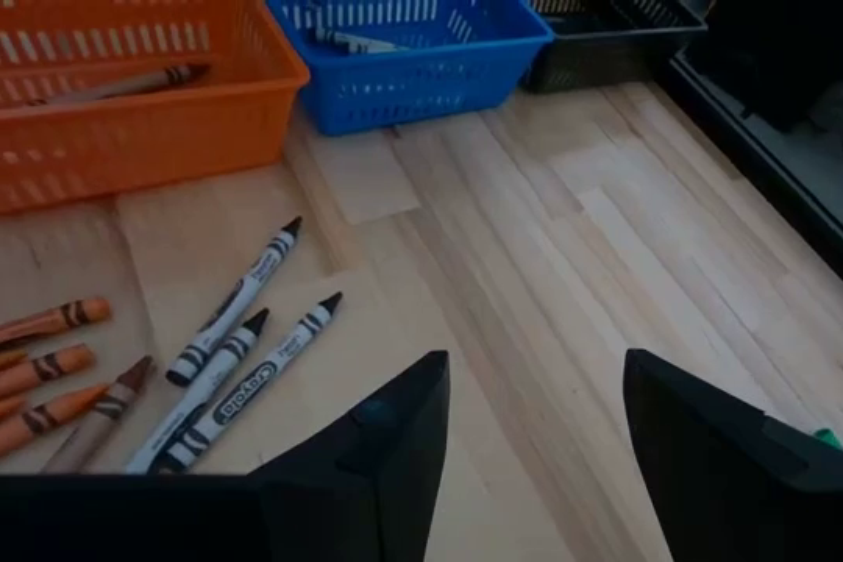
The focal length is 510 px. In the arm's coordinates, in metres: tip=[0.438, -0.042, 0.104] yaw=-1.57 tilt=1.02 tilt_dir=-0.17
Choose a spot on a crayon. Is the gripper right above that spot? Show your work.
Crayon: pixel (208, 337)
Spot straight below the gripper: (442, 496)
Offset right in the image ≈ -0.098 m
Offset up in the image ≈ 0.051 m
Image right, in the arm's axes = (cos(yaw), sin(yaw)) = (cos(-1.57), sin(-1.57)) = (0.001, -1.000)
Image up, in the arm's axes = (-sin(yaw), cos(yaw)) = (1.000, 0.001)
Move = offset right × image right + offset up × image up = -0.098 × (0.001, -1.000) + 0.051 × (1.000, 0.001) = (0.051, 0.098) m
Goal = tip + move = (0.438, -0.042) + (0.051, 0.098) = (0.489, 0.056) m
Distance to move = √(0.051² + 0.098²) = 0.110 m
Lined up (within 0.02 m)? 0.110 ≥ 0.02, so no
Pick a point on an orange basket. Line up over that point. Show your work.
Orange basket: pixel (72, 150)
Spot straight below the gripper: (442, 496)
Offset right in the image ≈ -0.157 m
Offset up in the image ≈ 0.104 m
Image right, in the arm's axes = (cos(yaw), sin(yaw)) = (cos(-1.57), sin(-1.57)) = (0.001, -1.000)
Image up, in the arm's axes = (-sin(yaw), cos(yaw)) = (1.000, 0.001)
Move = offset right × image right + offset up × image up = -0.157 × (0.001, -1.000) + 0.104 × (1.000, 0.001) = (0.104, 0.157) m
Goal = tip + move = (0.438, -0.042) + (0.104, 0.157) = (0.542, 0.115) m
Distance to move = √(0.104² + 0.157²) = 0.188 m
Lined up before the move (within 0.02 m)? 0.188 ≥ 0.02, so no
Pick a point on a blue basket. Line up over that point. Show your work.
Blue basket: pixel (455, 30)
Spot straight below the gripper: (442, 496)
Offset right in the image ≈ -0.012 m (as if seen from straight overhead; perspective puts the point's pixel right of the landing spot)
Offset up in the image ≈ 0.312 m
Image right, in the arm's axes = (cos(yaw), sin(yaw)) = (cos(-1.57), sin(-1.57)) = (0.001, -1.000)
Image up, in the arm's axes = (-sin(yaw), cos(yaw)) = (1.000, 0.001)
Move = offset right × image right + offset up × image up = -0.012 × (0.001, -1.000) + 0.312 × (1.000, 0.001) = (0.312, 0.012) m
Goal = tip + move = (0.438, -0.042) + (0.312, 0.012) = (0.750, -0.030) m
Distance to move = √(0.312² + 0.012²) = 0.312 m
Lined up before the move (within 0.02 m)? 0.312 ≥ 0.02, so no
